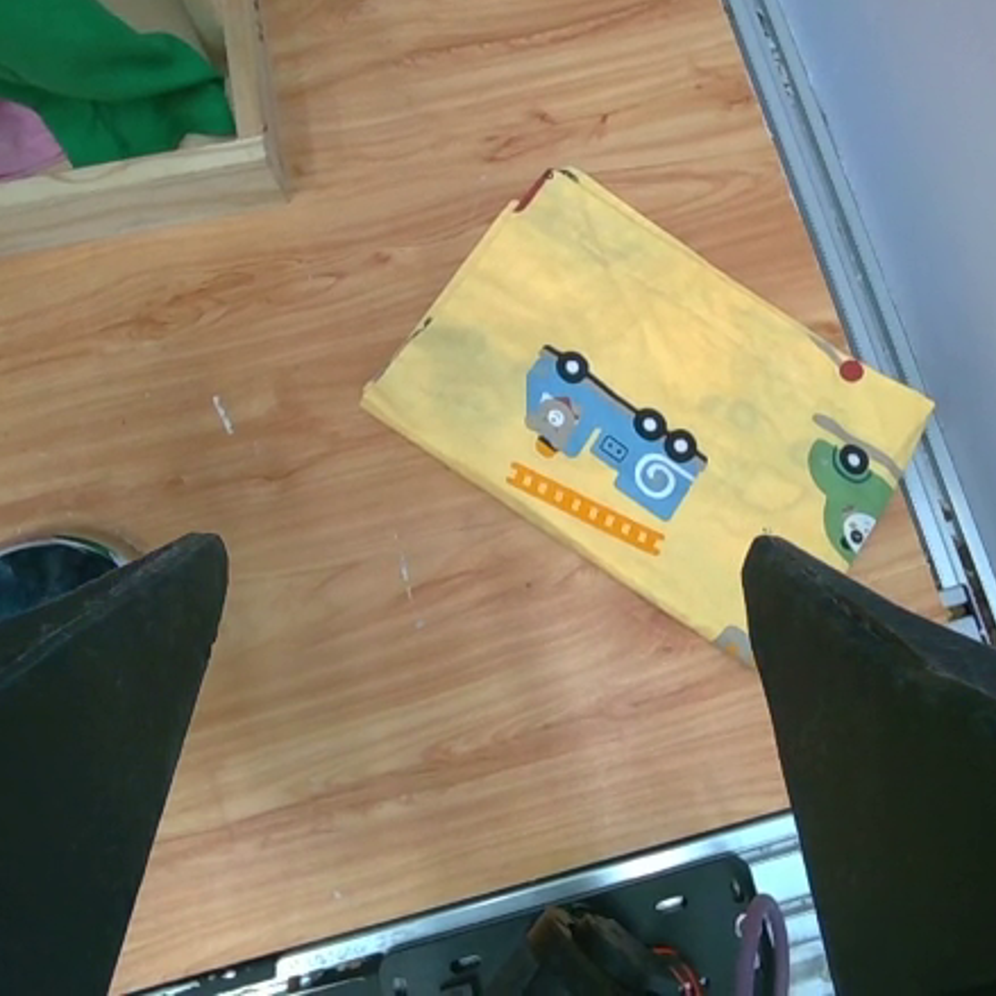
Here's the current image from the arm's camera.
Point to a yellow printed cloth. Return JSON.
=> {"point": [654, 443]}
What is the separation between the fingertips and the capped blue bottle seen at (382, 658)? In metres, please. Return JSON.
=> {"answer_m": null}
